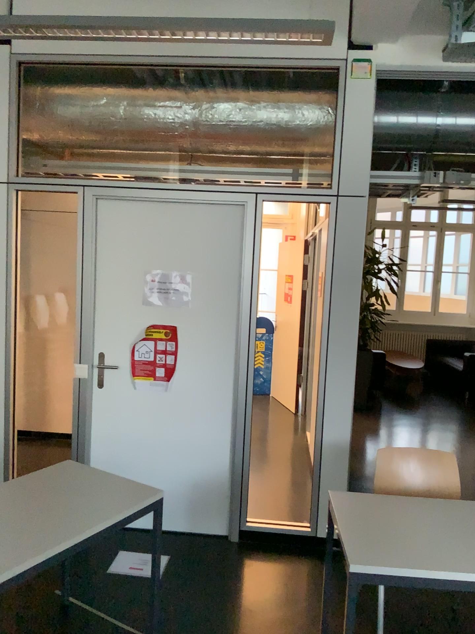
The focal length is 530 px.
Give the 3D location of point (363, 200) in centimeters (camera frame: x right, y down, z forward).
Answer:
(75, -65, 311)

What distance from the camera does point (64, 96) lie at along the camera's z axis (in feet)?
11.3

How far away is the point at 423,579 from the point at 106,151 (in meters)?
3.11

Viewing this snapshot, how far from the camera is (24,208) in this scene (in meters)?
4.43

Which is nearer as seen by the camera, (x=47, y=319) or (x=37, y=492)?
(x=37, y=492)

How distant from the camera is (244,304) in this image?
10.3ft

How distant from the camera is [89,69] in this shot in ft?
10.8

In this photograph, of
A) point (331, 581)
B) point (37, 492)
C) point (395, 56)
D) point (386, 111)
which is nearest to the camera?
point (37, 492)

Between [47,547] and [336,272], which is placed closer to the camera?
[47,547]

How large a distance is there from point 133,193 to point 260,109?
3.18 feet

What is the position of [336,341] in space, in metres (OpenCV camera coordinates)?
(0.59, 0.19, 3.09)

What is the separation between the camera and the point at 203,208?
10.5ft

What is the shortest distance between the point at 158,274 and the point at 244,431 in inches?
43.3

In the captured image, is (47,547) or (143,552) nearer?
(47,547)

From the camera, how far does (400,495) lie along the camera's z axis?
257 centimetres

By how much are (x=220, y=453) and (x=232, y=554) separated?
0.59 metres

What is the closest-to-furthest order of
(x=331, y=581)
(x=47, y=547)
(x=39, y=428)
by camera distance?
1. (x=47, y=547)
2. (x=331, y=581)
3. (x=39, y=428)

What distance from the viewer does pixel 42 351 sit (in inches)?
190

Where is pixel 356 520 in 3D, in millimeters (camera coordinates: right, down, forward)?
(464, 813, 2039)

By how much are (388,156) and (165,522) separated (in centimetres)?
299

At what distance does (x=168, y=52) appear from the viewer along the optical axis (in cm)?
244

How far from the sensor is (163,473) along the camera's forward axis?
3350 millimetres

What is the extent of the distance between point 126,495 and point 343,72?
8.17 feet
